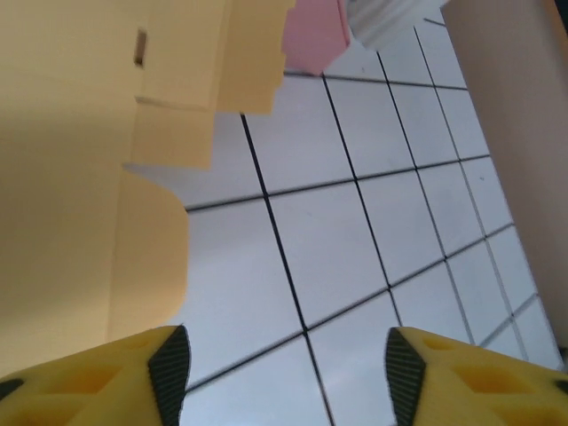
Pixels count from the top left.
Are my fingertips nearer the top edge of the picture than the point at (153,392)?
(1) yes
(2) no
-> 1
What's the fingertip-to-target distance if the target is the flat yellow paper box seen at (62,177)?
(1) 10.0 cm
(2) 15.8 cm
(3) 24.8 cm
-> 2
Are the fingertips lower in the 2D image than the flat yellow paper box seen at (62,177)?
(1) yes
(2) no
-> 1
